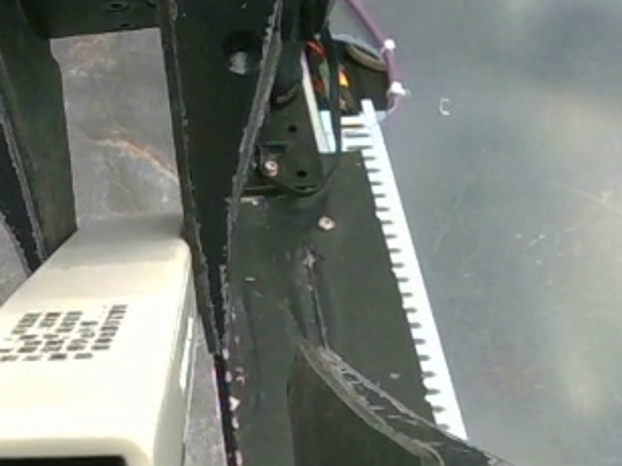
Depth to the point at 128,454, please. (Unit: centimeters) ~7.6cm
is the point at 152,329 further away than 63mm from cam yes
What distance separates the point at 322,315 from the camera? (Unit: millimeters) ~537mm
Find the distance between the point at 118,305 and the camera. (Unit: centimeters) ~12.5cm
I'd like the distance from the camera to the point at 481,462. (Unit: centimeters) ~10.2cm
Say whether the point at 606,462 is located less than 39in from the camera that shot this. yes
